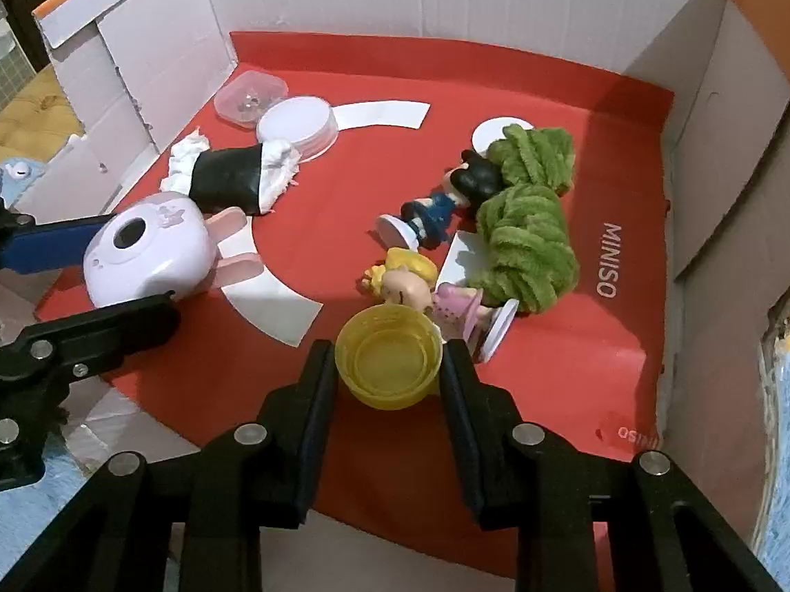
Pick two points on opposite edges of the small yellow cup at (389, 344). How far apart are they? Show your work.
Actual size ≈ 3.0 cm
Opposite edges: (378, 409), (396, 305)
Apparent size = √((396 - 378)² + (409 - 305)²) = 106 px
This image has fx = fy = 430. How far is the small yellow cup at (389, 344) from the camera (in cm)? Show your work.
Distance = focal length × actual size / apparent size = 430 × 3.0 / 106 = 12.2 cm
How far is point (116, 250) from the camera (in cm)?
12.2
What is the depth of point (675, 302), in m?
0.129
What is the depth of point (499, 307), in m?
0.123
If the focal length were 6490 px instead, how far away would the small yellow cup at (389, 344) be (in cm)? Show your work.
Distance = focal length × actual size / apparent size = 6490 × 3.0 / 106 = 183.7 cm
